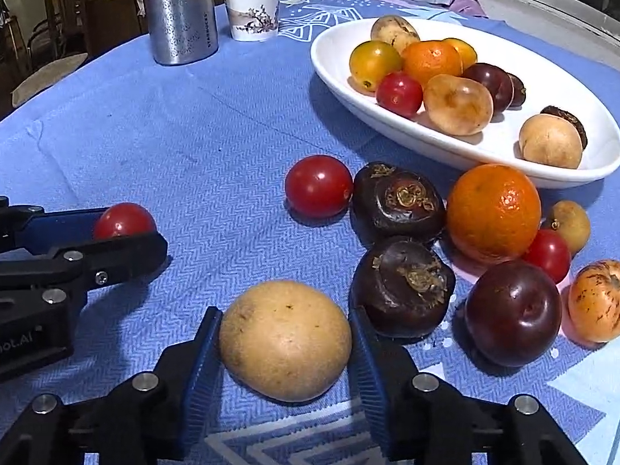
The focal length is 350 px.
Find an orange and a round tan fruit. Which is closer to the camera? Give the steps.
Orange: pixel (492, 205), depth ~ 12.5 cm
Round tan fruit: pixel (283, 336), depth ~ 10.1 cm
Compare the depths: 10.1 < 12.5
Closer: round tan fruit
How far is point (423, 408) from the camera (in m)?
0.07
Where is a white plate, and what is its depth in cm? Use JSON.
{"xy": [549, 86], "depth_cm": 24.0}
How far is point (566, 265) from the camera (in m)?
0.12
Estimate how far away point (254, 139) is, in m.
0.22
